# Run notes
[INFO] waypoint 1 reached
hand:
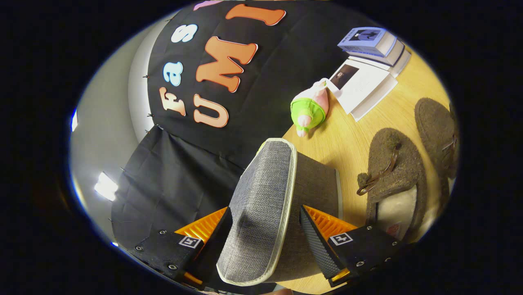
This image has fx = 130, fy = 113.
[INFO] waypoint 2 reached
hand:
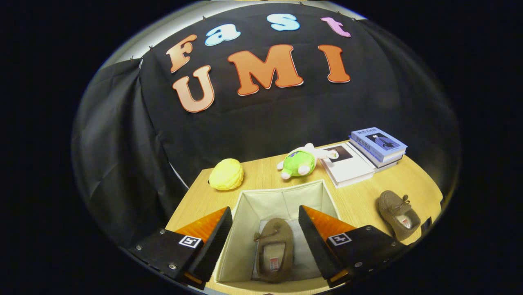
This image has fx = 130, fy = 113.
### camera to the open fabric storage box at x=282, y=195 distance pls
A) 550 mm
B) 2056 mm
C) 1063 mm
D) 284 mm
D)

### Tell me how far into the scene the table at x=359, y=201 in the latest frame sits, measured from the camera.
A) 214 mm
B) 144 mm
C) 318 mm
C)

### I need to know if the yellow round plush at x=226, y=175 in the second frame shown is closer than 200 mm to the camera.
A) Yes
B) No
B)

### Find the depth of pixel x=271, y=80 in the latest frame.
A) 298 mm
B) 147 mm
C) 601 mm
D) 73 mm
C)

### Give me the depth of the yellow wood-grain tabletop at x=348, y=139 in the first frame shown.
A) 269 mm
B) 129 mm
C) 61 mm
A)

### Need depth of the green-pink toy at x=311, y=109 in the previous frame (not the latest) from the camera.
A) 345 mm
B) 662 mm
A)

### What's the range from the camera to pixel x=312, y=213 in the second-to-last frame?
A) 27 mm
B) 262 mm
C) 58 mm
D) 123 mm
D)

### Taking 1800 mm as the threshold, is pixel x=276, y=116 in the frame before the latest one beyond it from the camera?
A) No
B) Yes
A)

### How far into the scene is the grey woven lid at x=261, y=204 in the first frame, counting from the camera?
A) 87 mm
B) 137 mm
B)

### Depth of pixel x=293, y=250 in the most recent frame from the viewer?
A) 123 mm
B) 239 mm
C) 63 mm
B)

